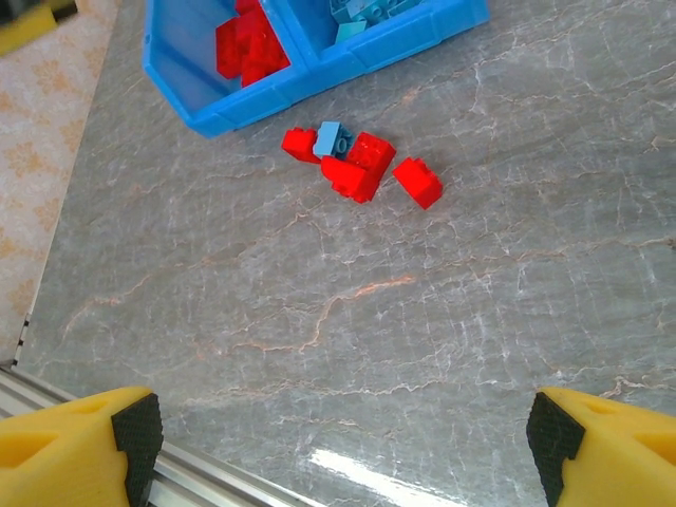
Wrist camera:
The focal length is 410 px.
<question>Of the spot at (368, 34) and the spot at (42, 458), which lies nearer to the camera?</question>
<answer>the spot at (42, 458)</answer>
<question>Of the spot at (243, 394) and the spot at (621, 68), which lies nearer to the camera?</question>
<answer>the spot at (621, 68)</answer>
<question>Of the spot at (213, 61) and the spot at (70, 485), which lies nearer to the camera?</question>
<answer>the spot at (70, 485)</answer>
<question>is the spot at (229, 66) closer than 660 millimetres to the camera</question>
<answer>yep</answer>
